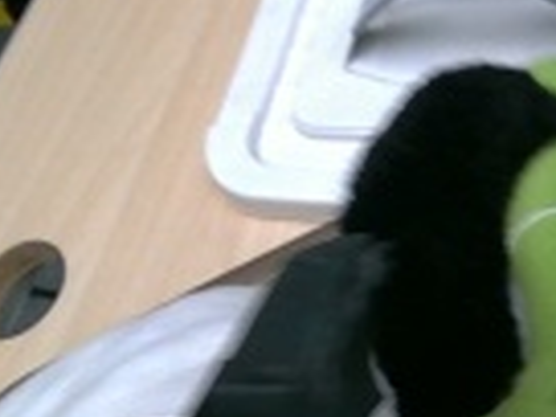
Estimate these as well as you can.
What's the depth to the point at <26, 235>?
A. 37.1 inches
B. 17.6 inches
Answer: B
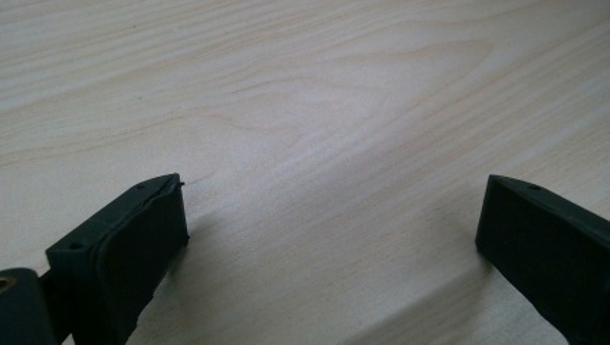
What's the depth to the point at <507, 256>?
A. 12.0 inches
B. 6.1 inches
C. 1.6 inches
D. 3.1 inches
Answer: D
